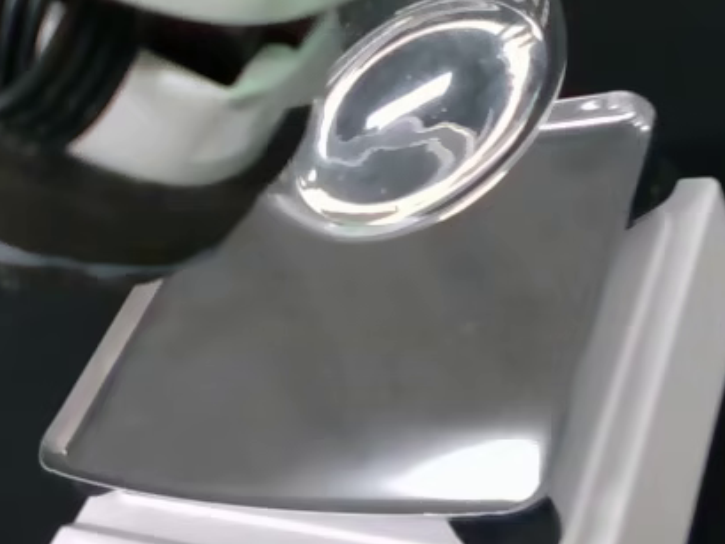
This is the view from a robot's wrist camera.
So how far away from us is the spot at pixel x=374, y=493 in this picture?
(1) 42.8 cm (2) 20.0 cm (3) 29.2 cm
(3) 29.2 cm
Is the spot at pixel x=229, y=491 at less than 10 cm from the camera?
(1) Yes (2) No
(2) No
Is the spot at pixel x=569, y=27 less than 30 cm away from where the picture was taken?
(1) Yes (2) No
(2) No
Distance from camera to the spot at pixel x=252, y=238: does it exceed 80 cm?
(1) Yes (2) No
(2) No
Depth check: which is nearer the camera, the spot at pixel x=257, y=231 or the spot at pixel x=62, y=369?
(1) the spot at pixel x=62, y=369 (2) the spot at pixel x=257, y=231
(2) the spot at pixel x=257, y=231
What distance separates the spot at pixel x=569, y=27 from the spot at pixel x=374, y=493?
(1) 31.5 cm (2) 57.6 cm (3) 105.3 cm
(1) 31.5 cm
